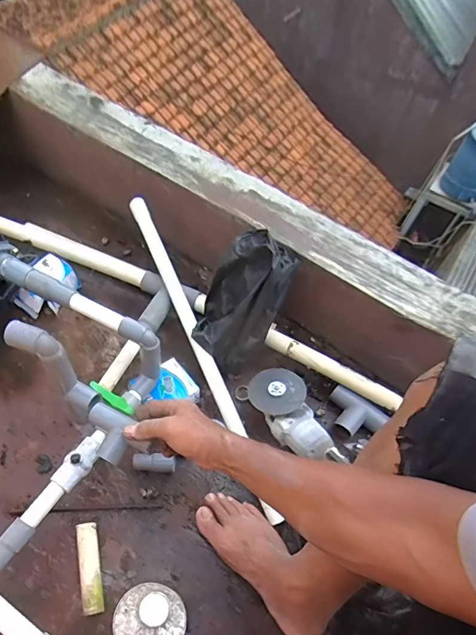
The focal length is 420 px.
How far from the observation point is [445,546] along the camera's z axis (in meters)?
0.330

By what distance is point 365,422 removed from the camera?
2.535 feet

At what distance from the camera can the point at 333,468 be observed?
16.61 inches

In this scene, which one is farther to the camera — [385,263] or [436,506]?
[385,263]

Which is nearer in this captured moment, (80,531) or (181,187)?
(80,531)

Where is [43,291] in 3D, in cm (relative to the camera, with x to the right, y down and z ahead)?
(-32.6, -3.5, 69.6)

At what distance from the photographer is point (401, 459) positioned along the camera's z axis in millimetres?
421

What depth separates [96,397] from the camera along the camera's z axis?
570 millimetres

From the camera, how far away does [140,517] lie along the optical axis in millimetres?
644

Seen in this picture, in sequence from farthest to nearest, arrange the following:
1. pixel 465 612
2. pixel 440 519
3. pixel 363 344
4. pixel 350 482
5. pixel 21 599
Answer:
pixel 363 344 → pixel 21 599 → pixel 350 482 → pixel 440 519 → pixel 465 612

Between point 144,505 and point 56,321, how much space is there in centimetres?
42.5

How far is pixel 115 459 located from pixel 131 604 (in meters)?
0.209

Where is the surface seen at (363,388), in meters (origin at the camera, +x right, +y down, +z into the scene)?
(0.223, 0.140, 0.777)

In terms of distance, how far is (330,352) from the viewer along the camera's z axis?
0.900 metres

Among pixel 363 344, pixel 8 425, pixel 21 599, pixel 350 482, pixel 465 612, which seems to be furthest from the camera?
pixel 363 344

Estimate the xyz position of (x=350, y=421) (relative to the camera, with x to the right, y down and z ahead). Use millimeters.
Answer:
(200, 195, 758)

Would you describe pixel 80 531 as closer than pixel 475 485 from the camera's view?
No

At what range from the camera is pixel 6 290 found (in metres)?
0.751

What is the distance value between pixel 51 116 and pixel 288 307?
627 millimetres

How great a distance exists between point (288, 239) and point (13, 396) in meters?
0.586

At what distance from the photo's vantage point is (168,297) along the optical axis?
0.817 metres

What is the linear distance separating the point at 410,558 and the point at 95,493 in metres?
0.520

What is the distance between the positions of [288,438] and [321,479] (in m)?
0.294
